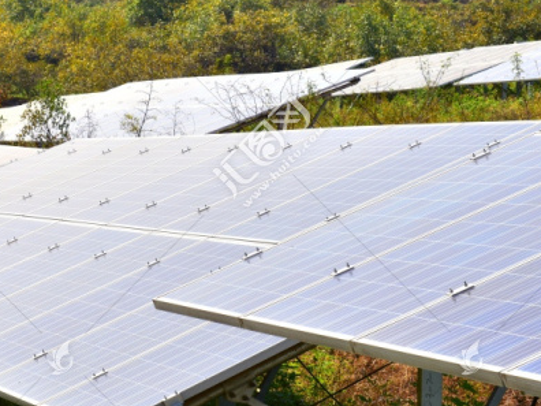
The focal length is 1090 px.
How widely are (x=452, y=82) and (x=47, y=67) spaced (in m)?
41.9

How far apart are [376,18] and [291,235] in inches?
1622

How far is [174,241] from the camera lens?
12.1m

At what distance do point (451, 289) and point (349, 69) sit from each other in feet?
74.5

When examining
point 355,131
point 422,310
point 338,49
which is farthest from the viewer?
point 338,49

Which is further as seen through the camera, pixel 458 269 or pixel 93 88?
pixel 93 88

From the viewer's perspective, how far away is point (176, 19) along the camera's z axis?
226 ft

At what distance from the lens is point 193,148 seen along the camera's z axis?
1604 centimetres

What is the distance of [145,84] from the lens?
1355 inches

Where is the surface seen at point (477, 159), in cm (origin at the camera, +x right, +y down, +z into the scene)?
(202, -43, 1064)

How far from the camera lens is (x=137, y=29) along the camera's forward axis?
69458 mm

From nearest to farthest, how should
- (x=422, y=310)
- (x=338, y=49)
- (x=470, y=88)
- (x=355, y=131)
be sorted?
(x=422, y=310), (x=355, y=131), (x=470, y=88), (x=338, y=49)

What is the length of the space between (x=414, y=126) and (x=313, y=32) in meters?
43.2

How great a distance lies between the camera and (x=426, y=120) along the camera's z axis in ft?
77.0

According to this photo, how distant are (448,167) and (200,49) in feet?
144

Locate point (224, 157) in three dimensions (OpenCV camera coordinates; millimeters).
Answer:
(-631, -624, 15009)

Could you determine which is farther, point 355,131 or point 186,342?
point 355,131

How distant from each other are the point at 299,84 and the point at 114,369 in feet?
56.9

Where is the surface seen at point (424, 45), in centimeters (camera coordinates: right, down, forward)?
(680, -695, 4792)

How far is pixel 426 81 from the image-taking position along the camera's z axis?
82.8ft

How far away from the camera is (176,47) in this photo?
5483 cm

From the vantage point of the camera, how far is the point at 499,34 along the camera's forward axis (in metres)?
51.2

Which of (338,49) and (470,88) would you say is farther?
(338,49)
